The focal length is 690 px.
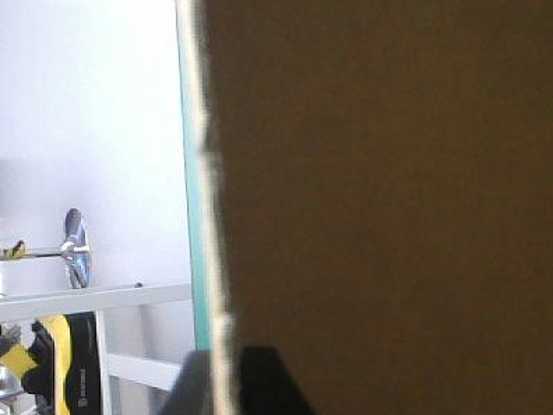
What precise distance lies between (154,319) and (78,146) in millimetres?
1031

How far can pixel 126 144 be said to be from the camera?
2.924 m

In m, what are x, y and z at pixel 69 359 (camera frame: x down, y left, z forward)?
(0.749, 1.017, 3.324)

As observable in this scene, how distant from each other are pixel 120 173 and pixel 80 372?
1065 mm

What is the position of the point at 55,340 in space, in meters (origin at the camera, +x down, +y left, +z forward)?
(0.662, 1.101, 3.368)

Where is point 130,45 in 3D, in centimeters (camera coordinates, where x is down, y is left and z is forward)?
(-66.9, 60.2, 282.6)

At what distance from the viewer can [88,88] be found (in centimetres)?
321.1

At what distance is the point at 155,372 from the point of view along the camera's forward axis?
8.981 feet

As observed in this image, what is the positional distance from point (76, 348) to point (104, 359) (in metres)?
0.346

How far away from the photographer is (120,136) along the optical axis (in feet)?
9.708

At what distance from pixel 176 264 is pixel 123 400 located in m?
0.934

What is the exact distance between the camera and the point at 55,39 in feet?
11.579

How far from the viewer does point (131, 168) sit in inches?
113.64

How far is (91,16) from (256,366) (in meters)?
3.260

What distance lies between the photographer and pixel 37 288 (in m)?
3.955

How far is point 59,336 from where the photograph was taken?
11.003 ft

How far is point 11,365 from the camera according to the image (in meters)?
3.354
